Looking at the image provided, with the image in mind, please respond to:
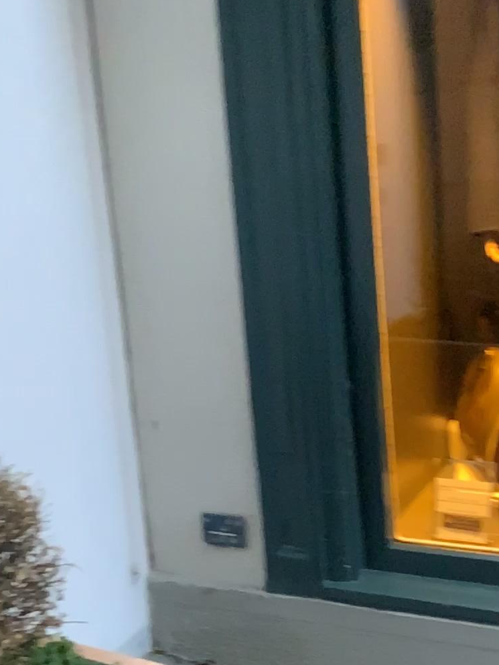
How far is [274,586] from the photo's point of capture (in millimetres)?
2423

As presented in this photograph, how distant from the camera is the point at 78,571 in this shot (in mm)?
2371

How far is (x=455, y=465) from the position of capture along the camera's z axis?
2.75 metres

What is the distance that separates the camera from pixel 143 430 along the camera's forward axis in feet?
8.14

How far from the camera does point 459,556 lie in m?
2.27

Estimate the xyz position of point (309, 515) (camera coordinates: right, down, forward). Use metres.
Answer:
(0.13, 0.41, 2.38)

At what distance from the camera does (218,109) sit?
7.48 feet

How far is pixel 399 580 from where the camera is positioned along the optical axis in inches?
90.4

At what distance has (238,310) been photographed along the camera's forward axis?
92.0 inches

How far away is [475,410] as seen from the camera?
2753mm

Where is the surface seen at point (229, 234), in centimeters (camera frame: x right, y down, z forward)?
(-5, -21, 233)

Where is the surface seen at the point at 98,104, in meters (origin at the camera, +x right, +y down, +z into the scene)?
(-0.34, -0.51, 2.35)

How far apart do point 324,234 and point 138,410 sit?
610 millimetres

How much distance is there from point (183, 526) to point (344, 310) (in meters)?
0.65

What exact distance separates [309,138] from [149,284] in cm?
50
